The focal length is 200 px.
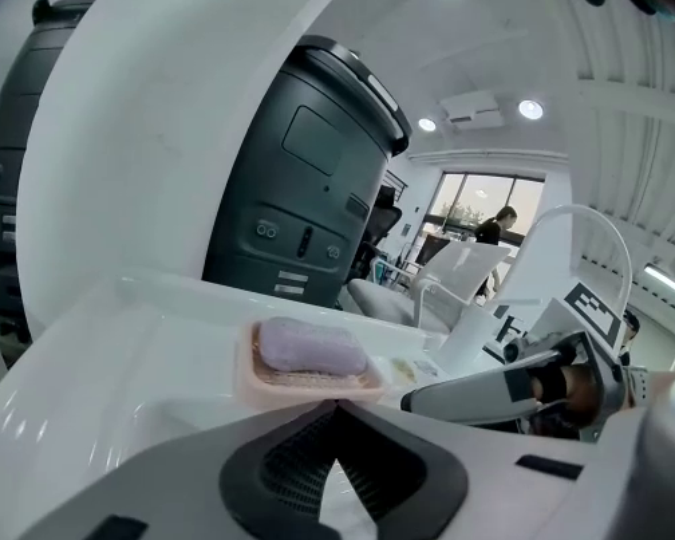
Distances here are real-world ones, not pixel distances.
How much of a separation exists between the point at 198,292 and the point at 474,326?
357 millimetres

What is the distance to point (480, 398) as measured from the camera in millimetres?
73

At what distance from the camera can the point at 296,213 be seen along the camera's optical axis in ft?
1.68

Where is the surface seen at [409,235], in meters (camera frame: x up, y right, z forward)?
(1.196, 2.384, 6.613)

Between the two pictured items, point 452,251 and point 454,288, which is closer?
point 454,288

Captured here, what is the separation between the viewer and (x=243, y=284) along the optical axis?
48.0cm

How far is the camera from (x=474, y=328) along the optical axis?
0.26 m

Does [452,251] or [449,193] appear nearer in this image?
[452,251]

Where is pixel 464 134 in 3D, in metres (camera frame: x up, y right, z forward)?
(3.906, 3.513, 4.771)

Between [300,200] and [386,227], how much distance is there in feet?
3.63

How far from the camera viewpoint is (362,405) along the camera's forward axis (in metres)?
0.09

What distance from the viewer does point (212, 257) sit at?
1.397 ft

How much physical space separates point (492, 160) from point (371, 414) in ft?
22.46

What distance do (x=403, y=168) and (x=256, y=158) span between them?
6.91 metres

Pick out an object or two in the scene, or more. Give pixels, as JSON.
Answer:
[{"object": "soap dish", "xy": [295, 391]}]

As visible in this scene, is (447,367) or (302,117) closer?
(447,367)

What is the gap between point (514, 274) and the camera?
0.26m

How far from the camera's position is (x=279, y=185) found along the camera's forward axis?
0.46 meters
